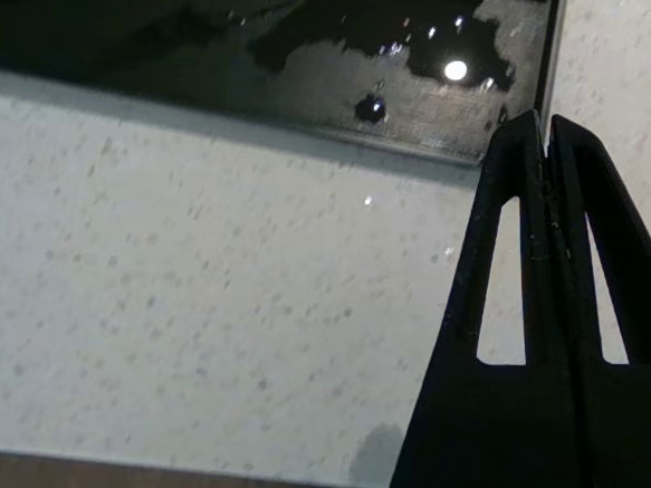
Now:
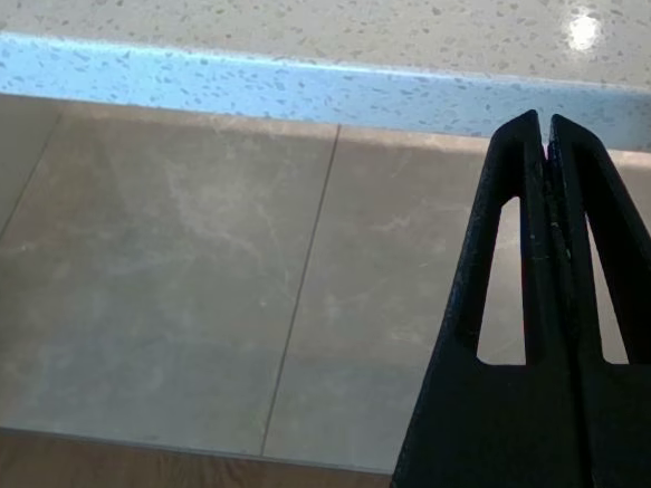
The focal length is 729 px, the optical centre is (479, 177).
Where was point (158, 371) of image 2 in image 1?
out of view
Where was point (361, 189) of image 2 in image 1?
hidden
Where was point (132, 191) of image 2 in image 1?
out of view
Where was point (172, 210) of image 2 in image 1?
out of view
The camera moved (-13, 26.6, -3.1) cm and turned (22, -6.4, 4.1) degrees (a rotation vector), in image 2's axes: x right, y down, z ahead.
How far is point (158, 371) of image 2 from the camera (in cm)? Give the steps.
Match in image 1: out of view, so can't triangulate
Depth by eye ~ 110.7 cm
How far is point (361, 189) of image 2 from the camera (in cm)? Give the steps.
Match in image 1: hidden, so can't triangulate
Depth by eye ~ 128.0 cm
